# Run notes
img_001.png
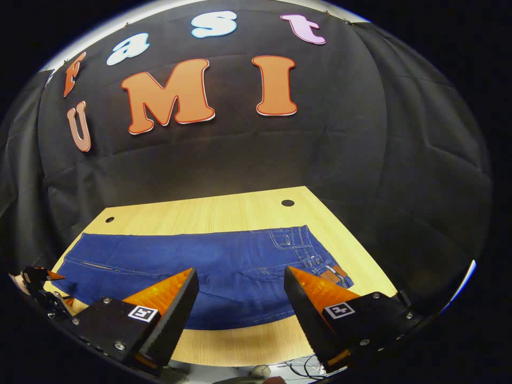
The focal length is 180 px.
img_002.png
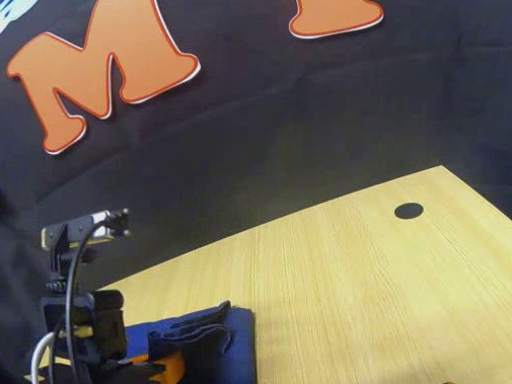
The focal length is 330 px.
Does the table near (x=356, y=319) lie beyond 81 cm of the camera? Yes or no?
No
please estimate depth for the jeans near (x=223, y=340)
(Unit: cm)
38.5
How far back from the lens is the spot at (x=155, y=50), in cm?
51.0
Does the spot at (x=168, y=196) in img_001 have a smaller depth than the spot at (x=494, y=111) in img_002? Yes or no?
No
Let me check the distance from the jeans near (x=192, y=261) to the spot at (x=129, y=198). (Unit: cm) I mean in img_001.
55.5
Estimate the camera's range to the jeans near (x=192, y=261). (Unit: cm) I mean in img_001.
37.1
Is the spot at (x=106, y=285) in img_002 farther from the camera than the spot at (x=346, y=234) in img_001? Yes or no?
Yes
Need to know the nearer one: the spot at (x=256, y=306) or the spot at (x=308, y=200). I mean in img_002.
spot at (x=256, y=306)
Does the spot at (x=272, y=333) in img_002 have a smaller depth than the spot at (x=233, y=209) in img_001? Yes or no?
Yes
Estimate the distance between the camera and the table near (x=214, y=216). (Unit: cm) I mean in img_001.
59.0
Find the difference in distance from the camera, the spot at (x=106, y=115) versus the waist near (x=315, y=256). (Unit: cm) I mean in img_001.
6.3
